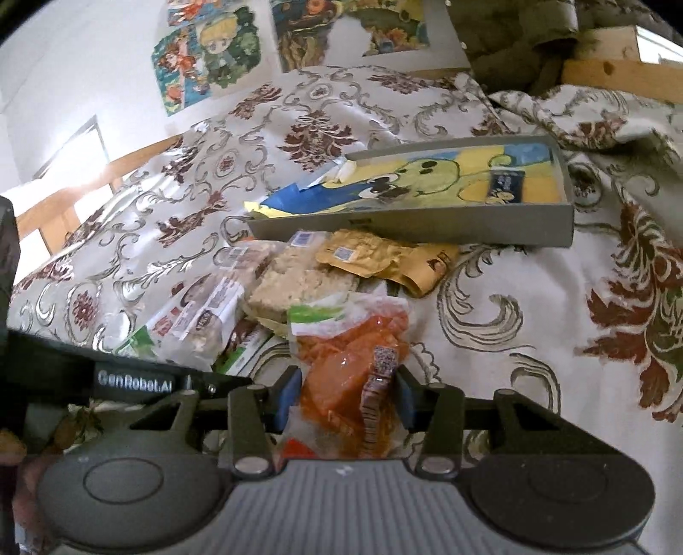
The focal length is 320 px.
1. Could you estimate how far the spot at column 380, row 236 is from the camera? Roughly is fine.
11 in from the camera.
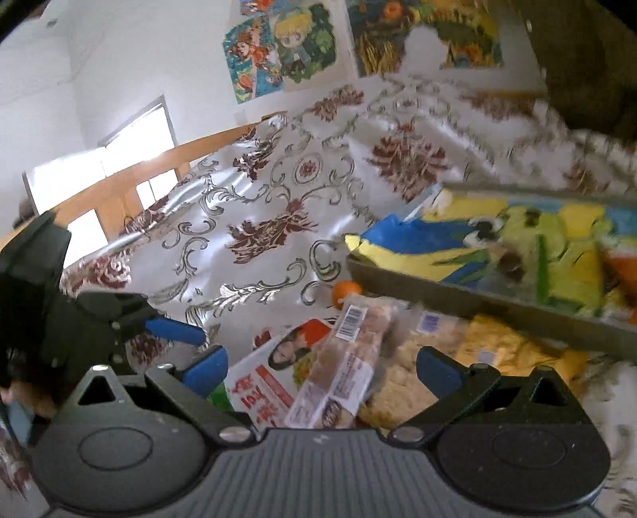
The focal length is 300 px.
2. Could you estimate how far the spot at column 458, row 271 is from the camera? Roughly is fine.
12 in from the camera.
